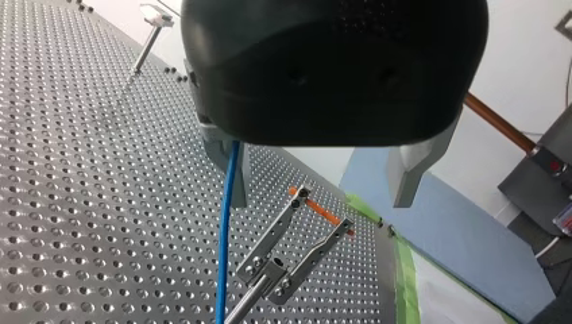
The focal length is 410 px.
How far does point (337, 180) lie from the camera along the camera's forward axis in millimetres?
945

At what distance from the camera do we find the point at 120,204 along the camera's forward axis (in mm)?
387

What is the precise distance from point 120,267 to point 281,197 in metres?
0.335

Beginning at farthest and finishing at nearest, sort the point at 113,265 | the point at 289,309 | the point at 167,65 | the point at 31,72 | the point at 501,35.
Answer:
1. the point at 501,35
2. the point at 167,65
3. the point at 31,72
4. the point at 289,309
5. the point at 113,265

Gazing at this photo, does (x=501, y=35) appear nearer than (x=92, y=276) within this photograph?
No

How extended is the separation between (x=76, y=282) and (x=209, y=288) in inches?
4.42

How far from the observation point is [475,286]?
872 mm

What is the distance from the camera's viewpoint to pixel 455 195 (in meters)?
1.286

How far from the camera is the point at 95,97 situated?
0.535 m

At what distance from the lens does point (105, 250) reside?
328 millimetres

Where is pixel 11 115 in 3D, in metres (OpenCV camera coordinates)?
(-0.271, -0.058, 0.398)

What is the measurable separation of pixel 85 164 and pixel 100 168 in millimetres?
14

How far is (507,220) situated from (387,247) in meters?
0.950

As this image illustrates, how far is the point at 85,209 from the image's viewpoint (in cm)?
35.2

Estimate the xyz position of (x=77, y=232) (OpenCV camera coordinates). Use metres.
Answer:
(-0.169, 0.046, 0.326)

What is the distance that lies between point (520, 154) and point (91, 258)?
1449 millimetres

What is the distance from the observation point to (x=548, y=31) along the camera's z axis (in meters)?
1.278

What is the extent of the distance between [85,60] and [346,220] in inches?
22.36

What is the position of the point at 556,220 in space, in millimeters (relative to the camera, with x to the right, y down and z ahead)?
(782, 135, 1209)

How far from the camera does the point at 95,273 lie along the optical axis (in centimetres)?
30.3

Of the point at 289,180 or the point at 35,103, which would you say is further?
the point at 289,180

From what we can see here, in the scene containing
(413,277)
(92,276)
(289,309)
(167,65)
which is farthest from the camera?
(167,65)

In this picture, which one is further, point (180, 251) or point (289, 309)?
point (289, 309)
